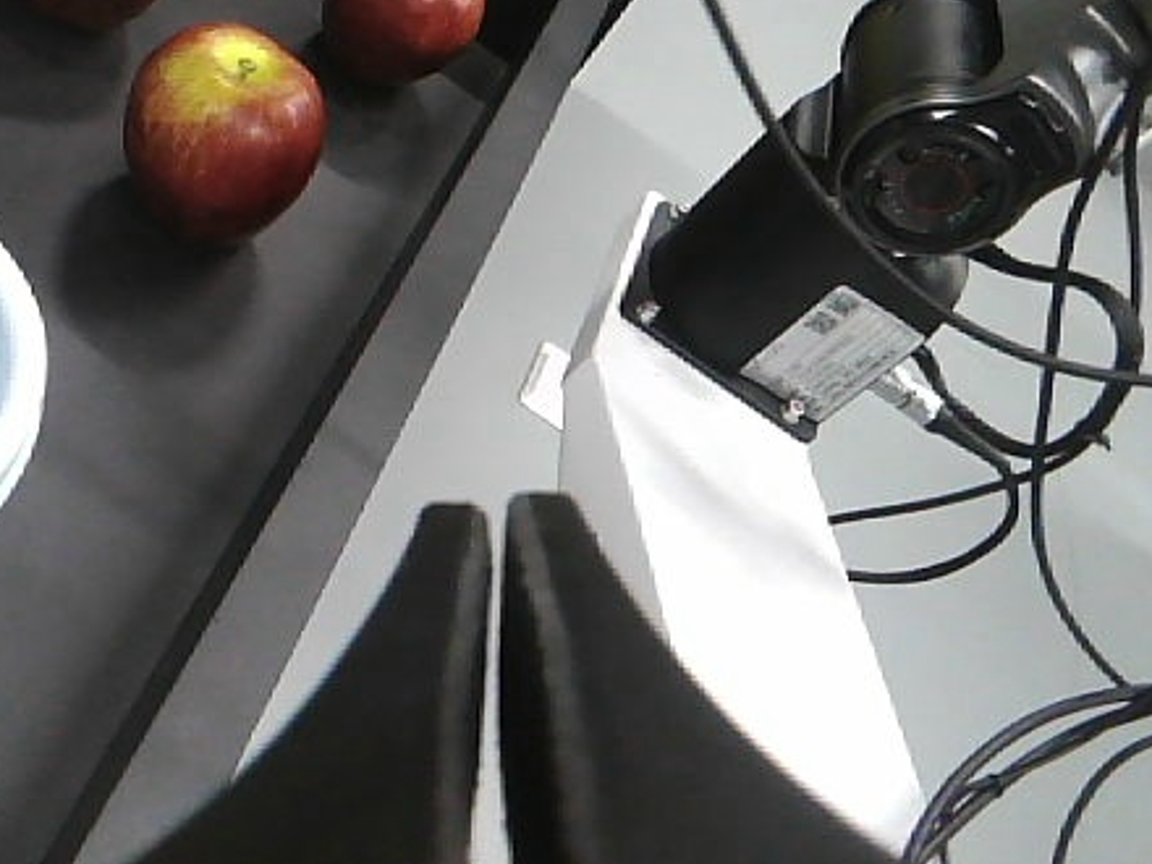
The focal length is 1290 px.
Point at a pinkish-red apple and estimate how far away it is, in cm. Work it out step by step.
Position in the image: (223, 126)
Edge pixels: (147, 203), (295, 55)
Span in the image = sqrt((295 - 147)^2 + (203 - 55)^2) = 209 px
True span ≈ 7.9 cm
Depth = focal length * true span / span in the image = 1290 * 7.9 / 209 = 48.8 cm
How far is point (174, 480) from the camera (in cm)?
45.3
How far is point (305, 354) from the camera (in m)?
0.518
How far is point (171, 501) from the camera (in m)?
0.447
